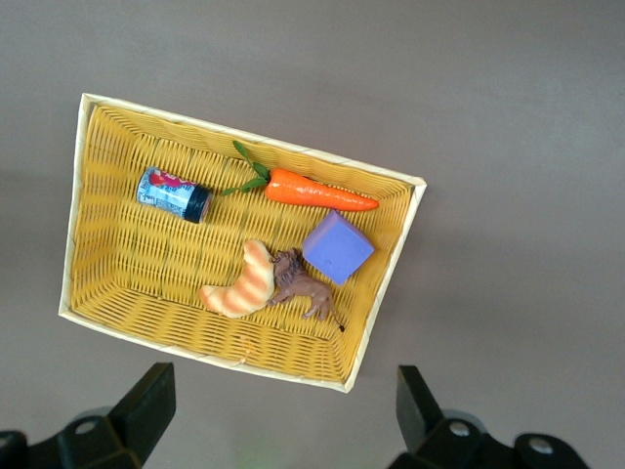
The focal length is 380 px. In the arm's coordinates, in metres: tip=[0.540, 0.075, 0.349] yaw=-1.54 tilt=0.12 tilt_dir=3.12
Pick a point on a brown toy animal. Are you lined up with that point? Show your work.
Brown toy animal: at (294, 282)
Where the gripper would land: (305, 219)
Gap right in the picture: about -0.015 m
Gap up in the picture: about -0.078 m
Picture right, in the arm's axes = (cos(yaw), sin(yaw)) = (cos(-1.54), sin(-1.54)) = (0.031, -1.000)
Picture up, in the arm's axes = (-sin(yaw), cos(yaw)) = (1.000, 0.031)
Move = gap right * picture right + gap up * picture up = -0.015 * (0.031, -1.000) + (-0.078) * (1.000, 0.031) = (-0.078, 0.013) m
Goal = tip + move = (0.540, 0.075) + (-0.078, 0.013) = (0.462, 0.088) m
Distance to move = sqrt((-0.078)^2 + 0.013^2) = 0.079 m
Lined up (within 0.02 m)? 0.079 >= 0.02, so no
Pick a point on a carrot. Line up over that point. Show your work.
Carrot: at (287, 186)
Where the gripper would land: (305, 219)
Gap right in the picture: about -0.021 m
Gap up in the picture: about 0.049 m
Picture right, in the arm's axes = (cos(yaw), sin(yaw)) = (cos(-1.54), sin(-1.54)) = (0.031, -1.000)
Picture up, in the arm's axes = (-sin(yaw), cos(yaw)) = (1.000, 0.031)
Move = gap right * picture right + gap up * picture up = -0.021 * (0.031, -1.000) + 0.049 * (1.000, 0.031) = (0.048, 0.023) m
Goal = tip + move = (0.540, 0.075) + (0.048, 0.023) = (0.588, 0.098) m
Distance to move = sqrt(0.048^2 + 0.023^2) = 0.053 m
Already lined up (within 0.02 m)? 0.053 >= 0.02, so no
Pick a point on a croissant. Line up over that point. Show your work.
Croissant: at (237, 300)
Where the gripper would land: (305, 219)
Gap right in the picture: about -0.090 m
Gap up in the picture: about -0.099 m
Picture right, in the arm's axes = (cos(yaw), sin(yaw)) = (cos(-1.54), sin(-1.54)) = (0.031, -1.000)
Picture up, in the arm's axes = (-sin(yaw), cos(yaw)) = (1.000, 0.031)
Move = gap right * picture right + gap up * picture up = -0.090 * (0.031, -1.000) + (-0.099) * (1.000, 0.031) = (-0.102, 0.087) m
Goal = tip + move = (0.540, 0.075) + (-0.102, 0.087) = (0.438, 0.162) m
Distance to move = sqrt((-0.102)^2 + 0.087^2) = 0.134 m
Already lined up (within 0.02 m)? 0.134 >= 0.02, so no
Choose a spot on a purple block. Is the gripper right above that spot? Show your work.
Purple block: at (335, 248)
Where the gripper would land: (305, 219)
Gap right in the picture: about 0.036 m
Gap up in the picture: about -0.023 m
Picture right, in the arm's axes = (cos(yaw), sin(yaw)) = (cos(-1.54), sin(-1.54)) = (0.031, -1.000)
Picture up, in the arm's axes = (-sin(yaw), cos(yaw)) = (1.000, 0.031)
Move = gap right * picture right + gap up * picture up = 0.036 * (0.031, -1.000) + (-0.023) * (1.000, 0.031) = (-0.022, -0.037) m
Goal = tip + move = (0.540, 0.075) + (-0.022, -0.037) = (0.518, 0.038) m
Distance to move = sqrt((-0.022)^2 + (-0.037)^2) = 0.043 m
Lined up (within 0.02 m)? 0.043 >= 0.02, so no
